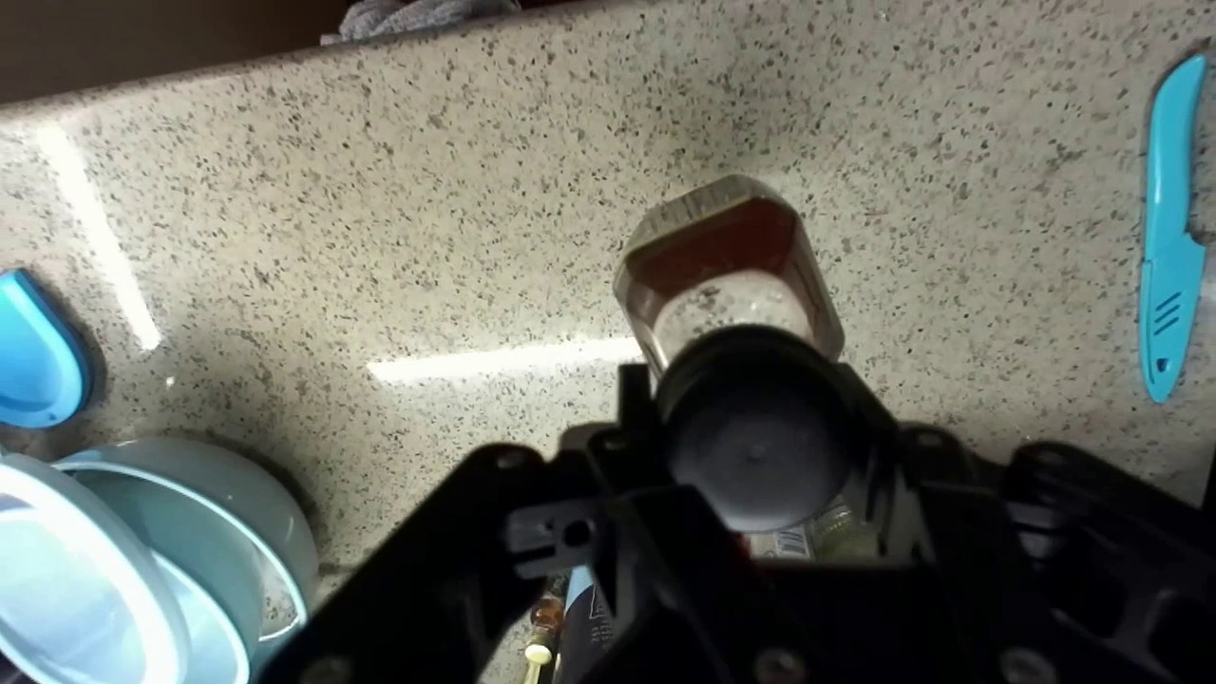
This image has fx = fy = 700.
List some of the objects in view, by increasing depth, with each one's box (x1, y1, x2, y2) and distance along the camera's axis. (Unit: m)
1. turquoise knife: [1139, 54, 1206, 403]; 0.379 m
2. light blue bowl: [54, 438, 319, 675]; 0.430 m
3. light blue bowl: [153, 552, 250, 684]; 0.432 m
4. light blue bowl: [0, 454, 190, 684]; 0.457 m
5. blue plastic scoop: [0, 271, 91, 428]; 0.486 m

